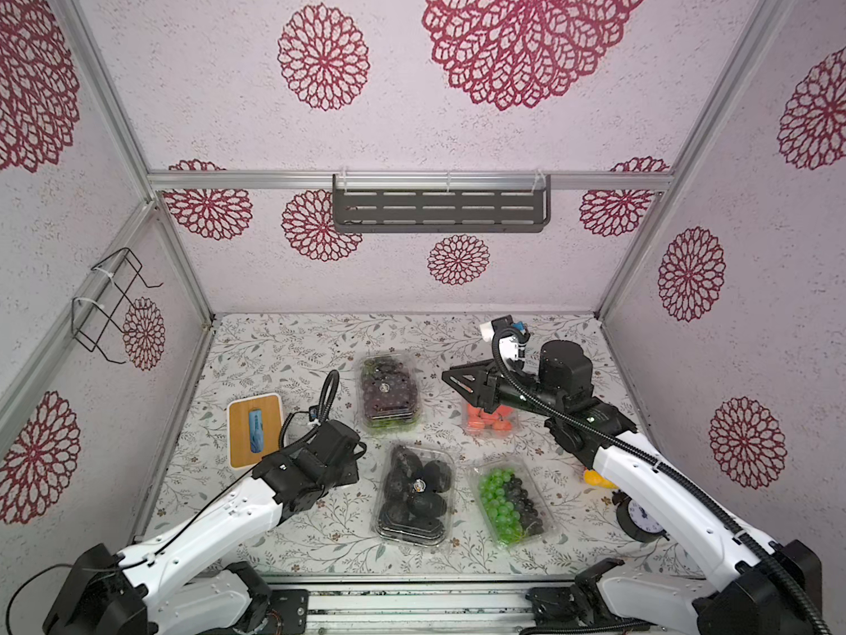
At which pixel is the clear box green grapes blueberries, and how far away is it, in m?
(514, 508), 0.832 m
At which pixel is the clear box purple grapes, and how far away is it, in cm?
(389, 387), 96.9 cm
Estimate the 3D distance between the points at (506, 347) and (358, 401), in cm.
44.8
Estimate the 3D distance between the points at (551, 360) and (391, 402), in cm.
46.8
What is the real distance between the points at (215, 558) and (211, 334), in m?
0.846
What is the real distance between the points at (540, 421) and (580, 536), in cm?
26.7
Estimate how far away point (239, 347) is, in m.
1.168
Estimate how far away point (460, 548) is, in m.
0.829
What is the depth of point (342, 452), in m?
0.638
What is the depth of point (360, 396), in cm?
100.8
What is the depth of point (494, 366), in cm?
66.0
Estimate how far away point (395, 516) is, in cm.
78.6
